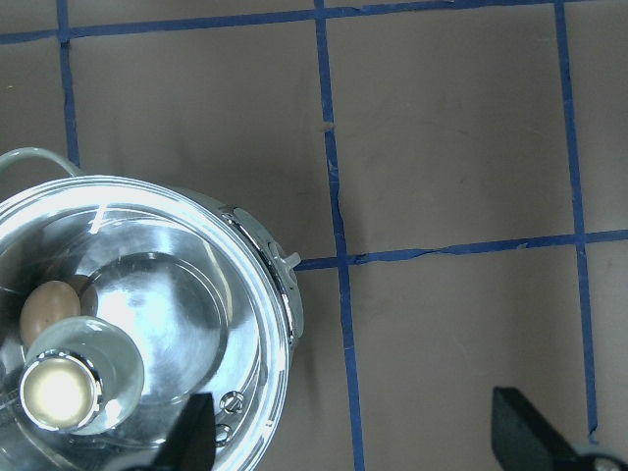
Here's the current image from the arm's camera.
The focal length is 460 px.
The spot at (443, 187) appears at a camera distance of 0.440 m.
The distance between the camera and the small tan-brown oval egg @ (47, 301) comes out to 0.352 m.
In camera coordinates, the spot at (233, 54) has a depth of 0.431 m.
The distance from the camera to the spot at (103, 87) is 0.427 m.
